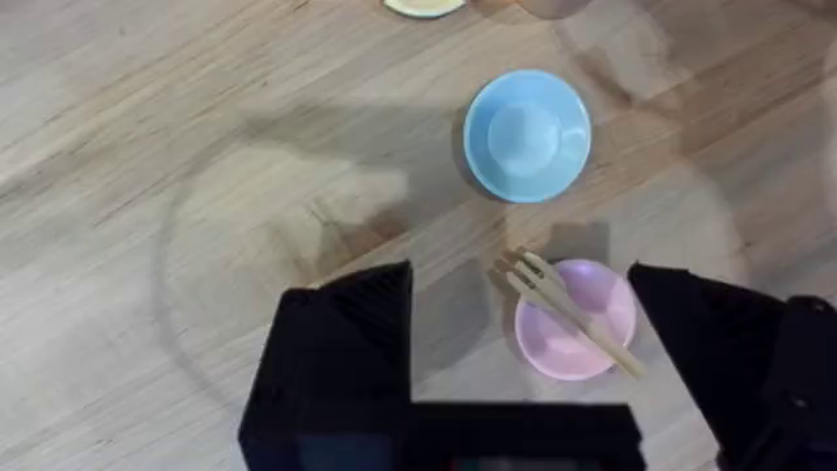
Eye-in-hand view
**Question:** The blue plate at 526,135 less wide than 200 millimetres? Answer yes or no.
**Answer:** yes

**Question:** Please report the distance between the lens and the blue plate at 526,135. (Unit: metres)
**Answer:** Its depth is about 0.297 metres.

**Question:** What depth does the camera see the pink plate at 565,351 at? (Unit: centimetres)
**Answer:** The depth is 31.4 centimetres.

